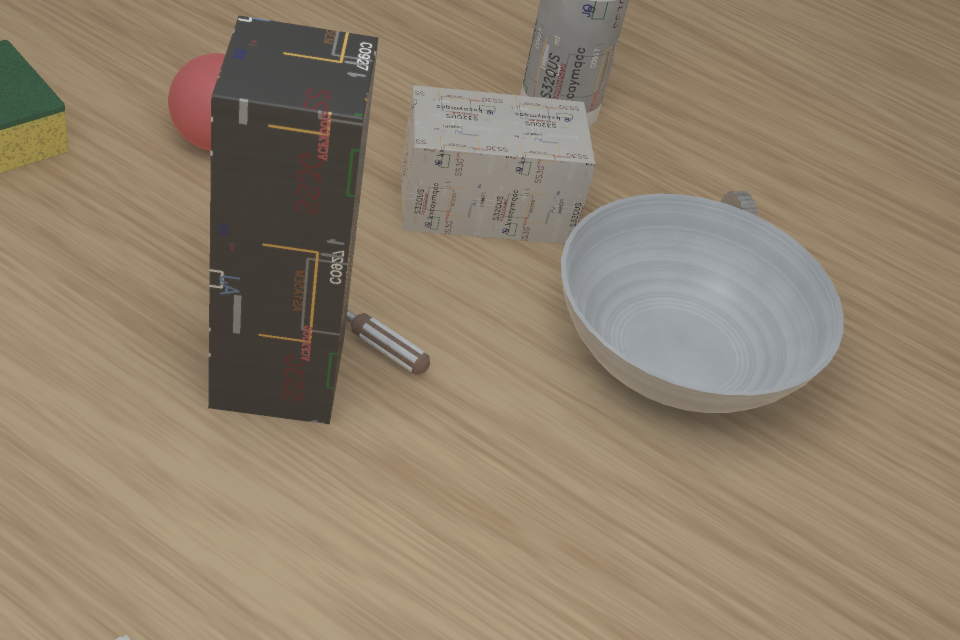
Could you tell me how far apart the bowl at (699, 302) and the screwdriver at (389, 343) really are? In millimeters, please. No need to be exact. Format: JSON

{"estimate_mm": 217}

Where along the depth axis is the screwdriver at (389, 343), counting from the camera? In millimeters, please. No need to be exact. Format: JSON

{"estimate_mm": 784}

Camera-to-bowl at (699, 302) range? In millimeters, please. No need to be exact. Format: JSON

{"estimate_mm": 865}

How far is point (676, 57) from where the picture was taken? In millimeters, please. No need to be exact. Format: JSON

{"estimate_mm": 1087}

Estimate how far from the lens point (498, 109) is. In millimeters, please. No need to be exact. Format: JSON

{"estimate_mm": 871}

